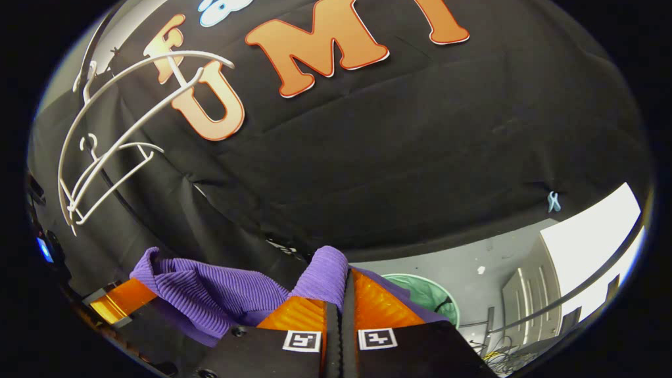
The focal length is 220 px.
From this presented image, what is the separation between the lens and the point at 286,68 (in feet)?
1.801

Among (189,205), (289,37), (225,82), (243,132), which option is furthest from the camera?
(189,205)

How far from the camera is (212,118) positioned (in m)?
0.661

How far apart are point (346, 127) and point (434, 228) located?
75.6 cm

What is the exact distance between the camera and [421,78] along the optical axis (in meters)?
0.547

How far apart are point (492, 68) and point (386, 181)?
674mm

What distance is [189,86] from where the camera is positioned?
16.5 centimetres

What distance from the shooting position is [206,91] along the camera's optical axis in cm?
58.7

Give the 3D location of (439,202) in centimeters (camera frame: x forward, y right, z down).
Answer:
(88.7, 47.7, 7.5)

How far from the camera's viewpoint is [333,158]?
767mm

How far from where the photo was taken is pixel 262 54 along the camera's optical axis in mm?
514

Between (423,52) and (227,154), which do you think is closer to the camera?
(423,52)

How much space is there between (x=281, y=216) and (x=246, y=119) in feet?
1.785

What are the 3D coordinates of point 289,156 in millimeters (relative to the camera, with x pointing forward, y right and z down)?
(769, -175, -137)

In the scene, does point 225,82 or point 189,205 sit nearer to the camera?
point 225,82

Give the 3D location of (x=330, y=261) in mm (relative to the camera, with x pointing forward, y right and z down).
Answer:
(141, -4, 58)

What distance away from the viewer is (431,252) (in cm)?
117.4

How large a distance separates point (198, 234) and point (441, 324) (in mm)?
1074

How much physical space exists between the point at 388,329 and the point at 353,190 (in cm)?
79.7

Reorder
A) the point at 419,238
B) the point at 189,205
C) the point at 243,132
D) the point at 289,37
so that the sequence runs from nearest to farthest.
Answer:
the point at 289,37
the point at 243,132
the point at 189,205
the point at 419,238

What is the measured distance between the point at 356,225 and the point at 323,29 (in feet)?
3.080

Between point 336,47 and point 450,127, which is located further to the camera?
point 450,127

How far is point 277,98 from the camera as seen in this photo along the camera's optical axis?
0.620m
